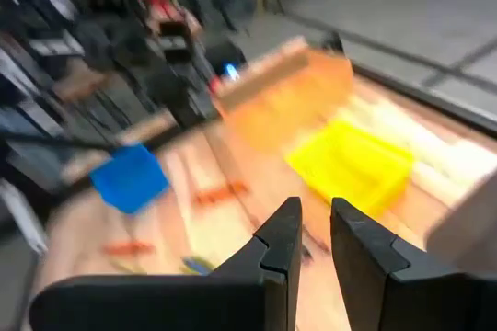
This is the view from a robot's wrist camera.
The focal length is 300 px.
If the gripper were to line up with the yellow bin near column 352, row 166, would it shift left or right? right
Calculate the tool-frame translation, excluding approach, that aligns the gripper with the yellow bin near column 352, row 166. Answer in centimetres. 7.8 centimetres to the right; 10.2 centimetres down
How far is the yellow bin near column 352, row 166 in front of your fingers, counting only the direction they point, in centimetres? 31.4 centimetres
